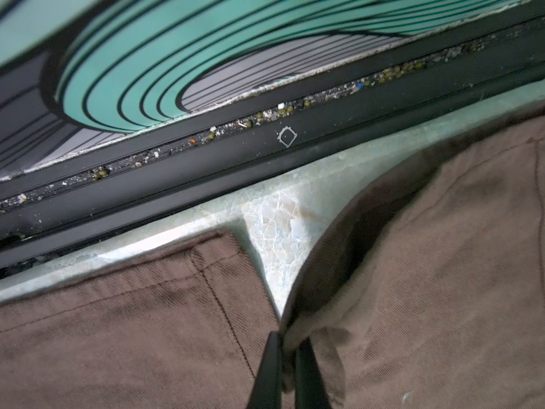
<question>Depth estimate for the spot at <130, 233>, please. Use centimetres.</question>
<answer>It's 13.5 centimetres away.</answer>
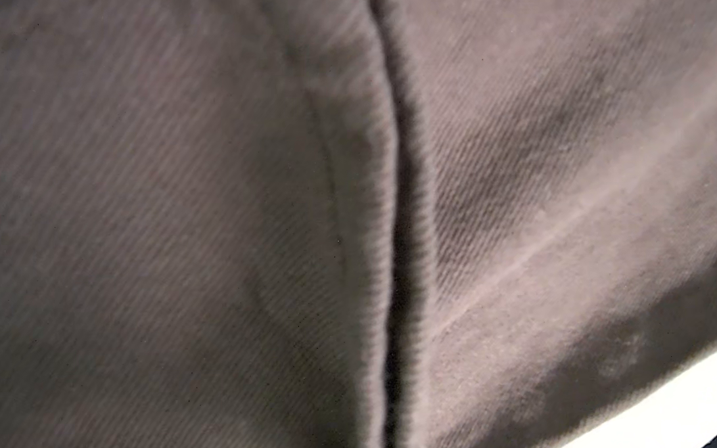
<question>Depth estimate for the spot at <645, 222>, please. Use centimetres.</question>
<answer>It's 11.7 centimetres away.</answer>
